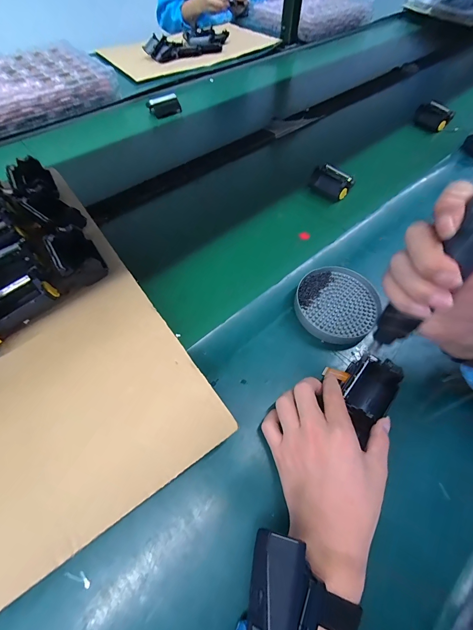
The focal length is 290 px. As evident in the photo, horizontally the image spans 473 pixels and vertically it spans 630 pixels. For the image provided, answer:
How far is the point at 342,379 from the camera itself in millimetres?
334

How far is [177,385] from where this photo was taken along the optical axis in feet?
0.953

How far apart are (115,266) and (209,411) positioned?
0.745 feet

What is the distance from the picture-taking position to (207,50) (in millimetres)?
904

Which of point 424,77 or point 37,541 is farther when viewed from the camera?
point 424,77

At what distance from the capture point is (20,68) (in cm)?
71.0

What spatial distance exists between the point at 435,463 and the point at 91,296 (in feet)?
1.457

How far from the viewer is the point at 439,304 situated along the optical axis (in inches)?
8.60

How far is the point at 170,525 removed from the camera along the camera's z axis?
27.1 centimetres

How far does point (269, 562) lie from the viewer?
19.4cm

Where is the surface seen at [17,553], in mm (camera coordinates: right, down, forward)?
(-165, 181, 216)

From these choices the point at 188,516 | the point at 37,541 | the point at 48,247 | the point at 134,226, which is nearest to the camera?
the point at 37,541

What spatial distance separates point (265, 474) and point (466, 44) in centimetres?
143.0

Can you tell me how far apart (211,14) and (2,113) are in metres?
0.927

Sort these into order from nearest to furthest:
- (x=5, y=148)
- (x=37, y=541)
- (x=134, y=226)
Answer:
1. (x=37, y=541)
2. (x=134, y=226)
3. (x=5, y=148)

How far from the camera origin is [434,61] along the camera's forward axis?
934 mm

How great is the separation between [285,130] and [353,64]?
0.648m

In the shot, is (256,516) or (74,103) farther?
(74,103)

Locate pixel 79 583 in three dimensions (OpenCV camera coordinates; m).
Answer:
(-0.137, 0.235, 0.247)

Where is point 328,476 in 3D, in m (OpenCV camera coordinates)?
(0.080, 0.141, 0.246)

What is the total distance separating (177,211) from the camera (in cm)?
50.5

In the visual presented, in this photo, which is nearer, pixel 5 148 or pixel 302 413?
pixel 302 413

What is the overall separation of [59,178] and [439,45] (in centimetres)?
122.8
